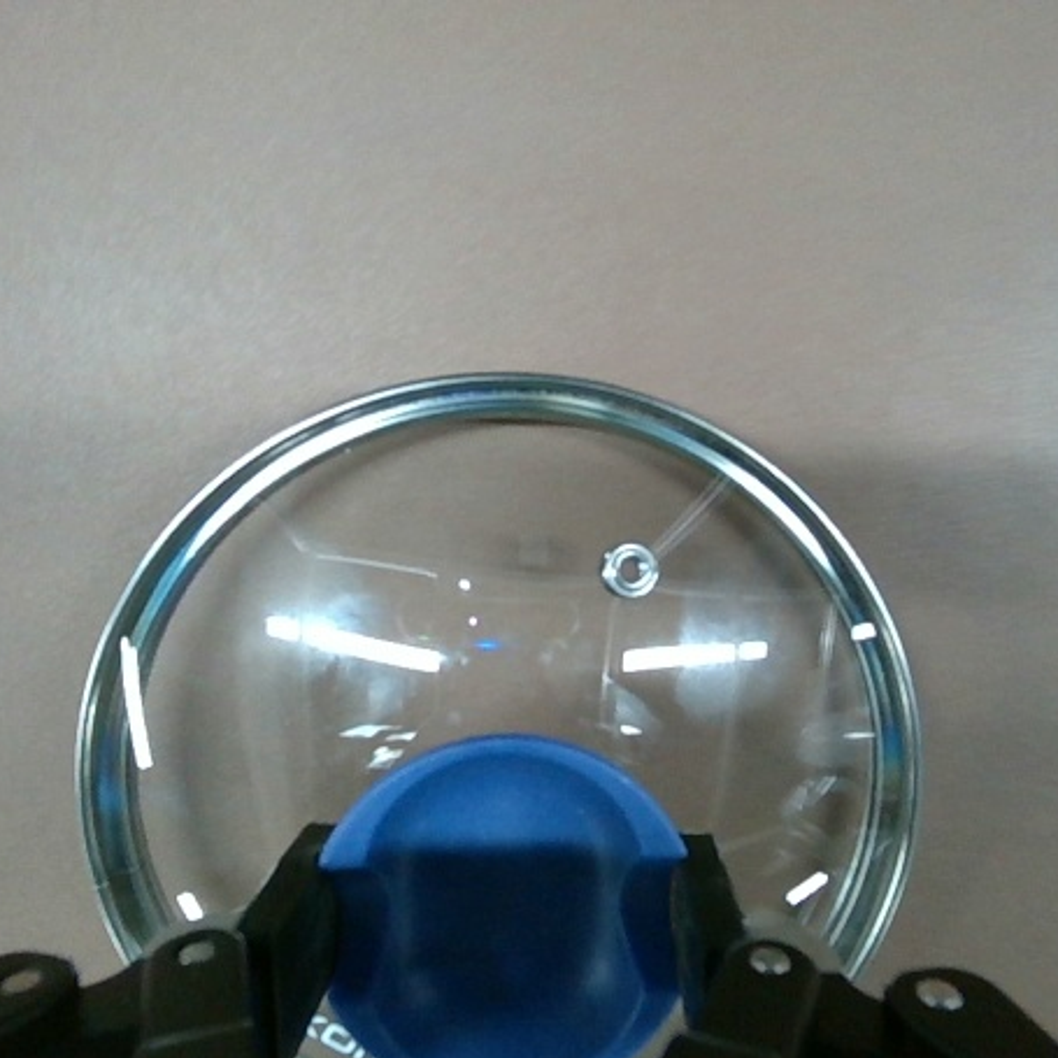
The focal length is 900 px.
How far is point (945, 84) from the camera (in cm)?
18.4
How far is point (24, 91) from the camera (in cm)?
18.4
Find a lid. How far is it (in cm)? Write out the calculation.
Position in the image: (461, 556)
Endpoints: (95, 660), (906, 679)
Size in the image = √((906 − 95)² + (679 − 660)²) = 811 px
Actual size ≈ 16.3 cm
Depth = focal length × actual size / size in the image = 900 × 16.3 / 811 = 18.1 cm
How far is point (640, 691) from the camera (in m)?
0.188
